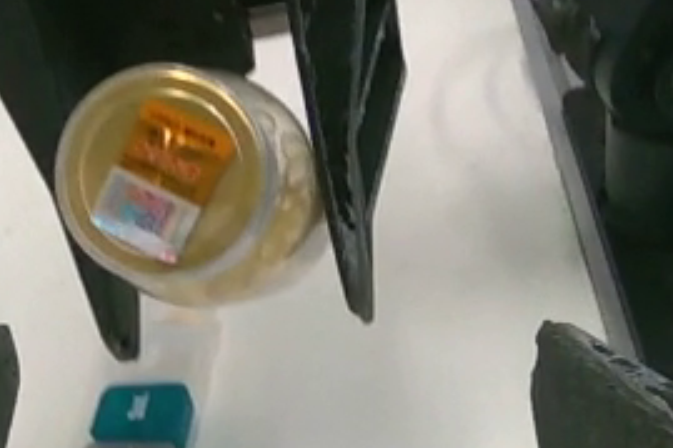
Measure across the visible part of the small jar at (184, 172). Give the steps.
True size ≈ 4.5 cm
Opposite edges: (167, 64), (205, 306)
Size in the image = √((205 − 167)² + (306 − 64)²) = 245 px
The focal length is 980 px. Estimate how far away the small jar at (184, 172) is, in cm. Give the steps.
Distance from the camera = focal length × true size ÷ size in the image = 980 × 4.5 ÷ 245 = 18.0 cm
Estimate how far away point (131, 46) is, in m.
0.251
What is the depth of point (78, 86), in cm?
22.3
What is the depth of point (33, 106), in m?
0.214
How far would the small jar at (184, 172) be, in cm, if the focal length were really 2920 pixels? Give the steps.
Distance from the camera = focal length × true size ÷ size in the image = 2920 × 4.5 ÷ 245 = 53.6 cm
